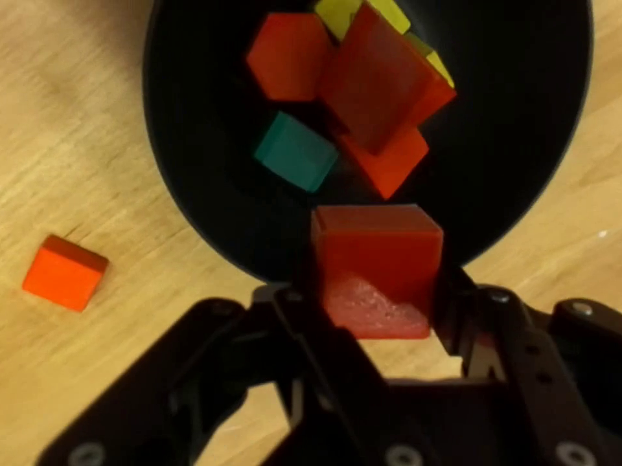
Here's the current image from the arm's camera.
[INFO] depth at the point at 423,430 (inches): 3.2
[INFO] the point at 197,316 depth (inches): 4.4
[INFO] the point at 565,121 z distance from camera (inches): 7.8
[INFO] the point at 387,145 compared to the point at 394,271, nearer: point at 394,271
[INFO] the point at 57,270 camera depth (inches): 9.3
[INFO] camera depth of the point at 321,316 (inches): 4.5
